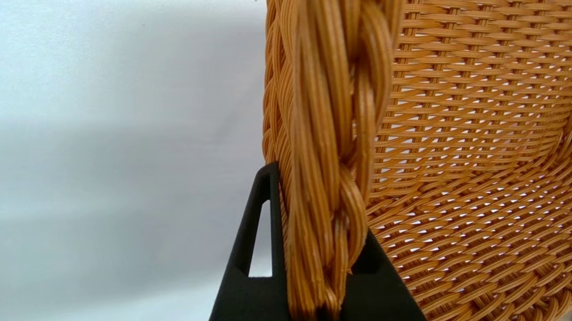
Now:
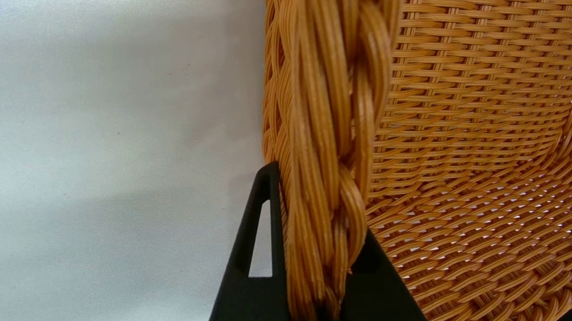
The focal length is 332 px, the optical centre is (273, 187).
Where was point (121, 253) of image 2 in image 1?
[145, 246]
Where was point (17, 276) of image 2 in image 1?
[84, 254]
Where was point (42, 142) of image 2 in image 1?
[117, 174]
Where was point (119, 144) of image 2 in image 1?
[155, 178]
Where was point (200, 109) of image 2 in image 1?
[201, 162]
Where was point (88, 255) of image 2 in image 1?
[126, 245]
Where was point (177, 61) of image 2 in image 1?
[191, 136]
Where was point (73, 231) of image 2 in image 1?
[121, 228]
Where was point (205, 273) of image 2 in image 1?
[193, 267]
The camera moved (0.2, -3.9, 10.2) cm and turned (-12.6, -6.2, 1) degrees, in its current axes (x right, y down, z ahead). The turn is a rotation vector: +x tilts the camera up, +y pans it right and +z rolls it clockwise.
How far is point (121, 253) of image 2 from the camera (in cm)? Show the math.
In image 1: (145, 246)
Lens distortion: small
Corrected for the turn = (145, 246) rotated by (12.6, 6.2, -1) degrees = (187, 173)
Shift in y = 173 - 253 = -80 px
Pixels from centre = 173 - 187 = -14 px
Depth = (focal length · move down - pixels from centre · move ahead) / shift = (332 · (-3.9) - (-14) · 10.2) / (-80) = (-1294.8 - (-142.8)) / (-80) = -1152 / (-80) = 14.4 cm
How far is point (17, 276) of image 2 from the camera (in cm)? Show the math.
In image 1: (84, 254)
Lens distortion: small
Corrected for the turn = (84, 254) rotated by (12.6, 6.2, -1) degrees = (133, 181)
Shift in x = 133 - 17 = 116 px
Pixels from centre = 133 - 273 = -140 px
Depth = (focal length · move right - pixels from centre · move ahead) / shift = (332 · 0.2 - (-140) · 10.2) / 116 = (66.4 - (-1428)) / 116 = 1494.4 / 116 = 12.9 cm
